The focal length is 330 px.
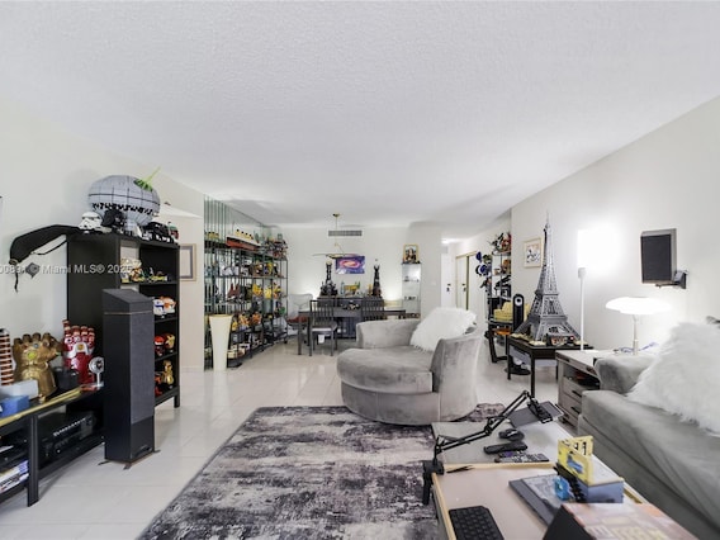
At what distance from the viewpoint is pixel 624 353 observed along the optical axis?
2560 mm

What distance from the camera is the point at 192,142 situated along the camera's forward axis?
2.84 metres

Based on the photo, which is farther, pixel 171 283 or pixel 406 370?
pixel 171 283

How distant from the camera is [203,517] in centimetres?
171

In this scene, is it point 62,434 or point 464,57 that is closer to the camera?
point 464,57

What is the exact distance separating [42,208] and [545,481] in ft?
11.2

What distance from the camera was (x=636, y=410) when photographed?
161cm

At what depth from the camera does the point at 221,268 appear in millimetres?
4943

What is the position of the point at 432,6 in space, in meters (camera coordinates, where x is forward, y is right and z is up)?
(1.36, 0.31, 1.11)

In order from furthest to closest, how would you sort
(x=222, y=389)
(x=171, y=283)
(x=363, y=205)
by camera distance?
(x=363, y=205) > (x=222, y=389) > (x=171, y=283)

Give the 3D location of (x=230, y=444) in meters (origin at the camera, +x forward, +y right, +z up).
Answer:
(2.47, -0.96, -1.30)

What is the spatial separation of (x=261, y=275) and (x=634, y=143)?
5.50 meters

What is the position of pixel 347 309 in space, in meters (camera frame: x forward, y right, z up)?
(5.88, -0.20, -0.72)

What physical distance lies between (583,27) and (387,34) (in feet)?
2.95

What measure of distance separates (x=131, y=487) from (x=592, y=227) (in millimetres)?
4399

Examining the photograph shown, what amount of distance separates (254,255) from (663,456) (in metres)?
5.88

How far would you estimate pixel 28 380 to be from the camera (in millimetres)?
2026

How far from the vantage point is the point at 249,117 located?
2.38m

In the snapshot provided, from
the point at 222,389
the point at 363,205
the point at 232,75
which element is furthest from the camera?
the point at 363,205

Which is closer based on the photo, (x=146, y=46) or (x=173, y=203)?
(x=146, y=46)

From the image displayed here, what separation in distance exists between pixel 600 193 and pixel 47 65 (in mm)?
4340

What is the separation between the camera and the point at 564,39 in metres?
1.53

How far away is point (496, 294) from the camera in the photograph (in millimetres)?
6614
